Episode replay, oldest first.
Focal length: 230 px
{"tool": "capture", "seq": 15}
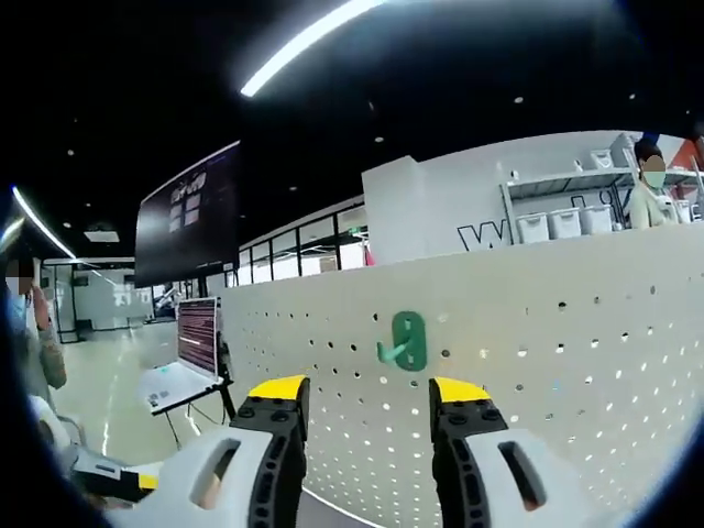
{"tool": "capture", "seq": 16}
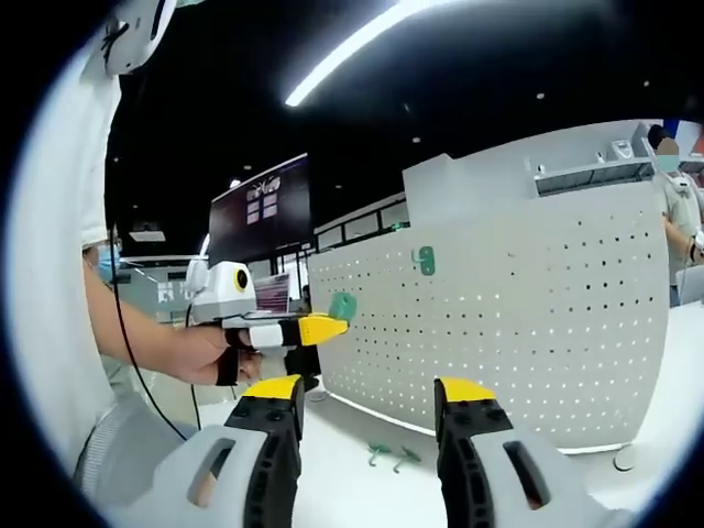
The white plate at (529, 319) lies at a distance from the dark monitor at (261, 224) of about 84.9 centimeters.
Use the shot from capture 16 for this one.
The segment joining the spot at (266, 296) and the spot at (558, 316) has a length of 94.3 centimeters.
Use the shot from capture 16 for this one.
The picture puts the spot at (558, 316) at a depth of 21.0 centimeters.
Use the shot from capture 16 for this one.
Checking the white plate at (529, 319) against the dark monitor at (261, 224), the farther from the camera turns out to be the dark monitor.
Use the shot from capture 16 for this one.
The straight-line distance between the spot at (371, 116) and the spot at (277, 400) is 270.7 centimeters.
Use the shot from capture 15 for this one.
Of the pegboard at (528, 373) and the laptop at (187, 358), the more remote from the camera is the laptop.
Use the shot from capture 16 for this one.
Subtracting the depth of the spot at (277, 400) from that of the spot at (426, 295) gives 27.2 centimeters.
